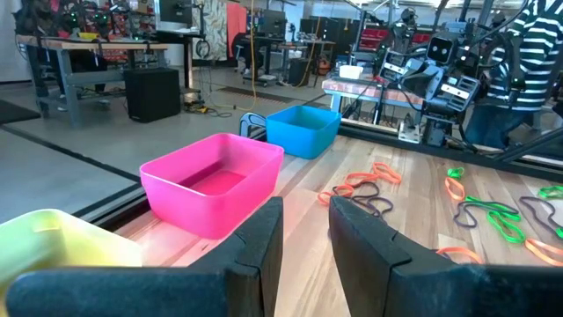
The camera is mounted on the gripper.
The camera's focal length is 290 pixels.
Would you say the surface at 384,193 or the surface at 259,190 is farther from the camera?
the surface at 384,193
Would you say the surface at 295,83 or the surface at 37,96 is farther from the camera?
the surface at 295,83
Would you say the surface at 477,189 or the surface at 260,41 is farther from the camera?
the surface at 260,41
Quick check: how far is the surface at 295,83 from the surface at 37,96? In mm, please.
3657 millimetres
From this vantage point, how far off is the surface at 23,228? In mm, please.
239 millimetres
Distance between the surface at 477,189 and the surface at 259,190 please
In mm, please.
418 millimetres
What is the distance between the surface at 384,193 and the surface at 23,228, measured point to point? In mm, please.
466 millimetres
